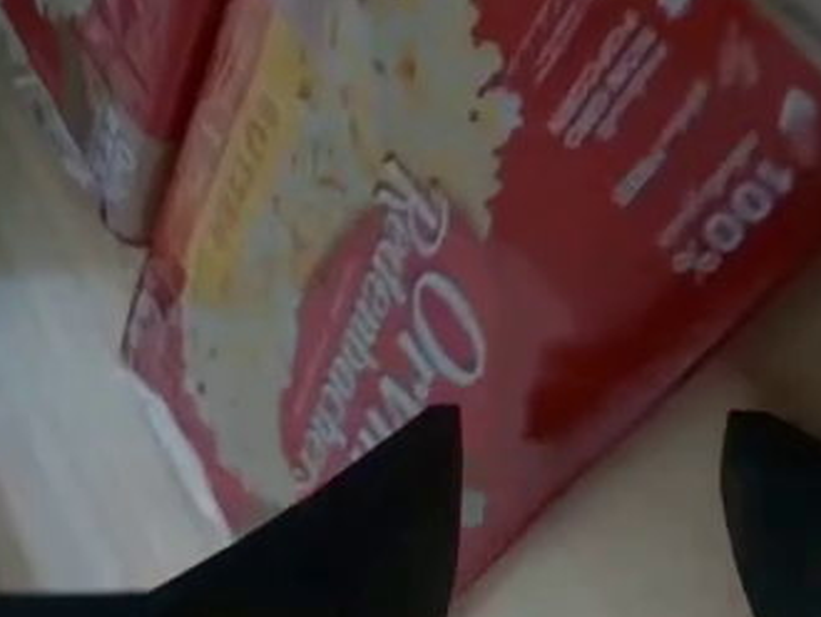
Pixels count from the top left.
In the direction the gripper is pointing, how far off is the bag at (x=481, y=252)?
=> Close to 0.7 cm.
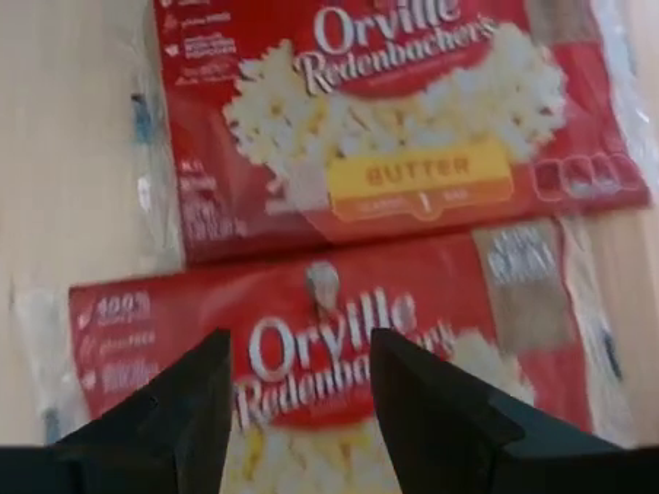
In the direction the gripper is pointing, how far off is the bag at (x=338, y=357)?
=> Close to 4.3 cm.
